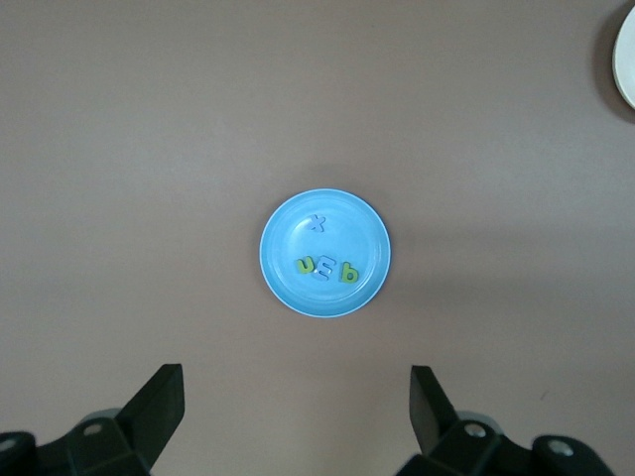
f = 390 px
range to the point at (x=396, y=194): 23.7 inches
viewer distance to the point at (x=273, y=372): 25.1 inches
the point at (x=541, y=199) depth value: 23.7 inches
Distance (the point at (x=396, y=194), the point at (x=565, y=383)): 16.8 inches
the point at (x=565, y=383) camera distance: 25.1 inches
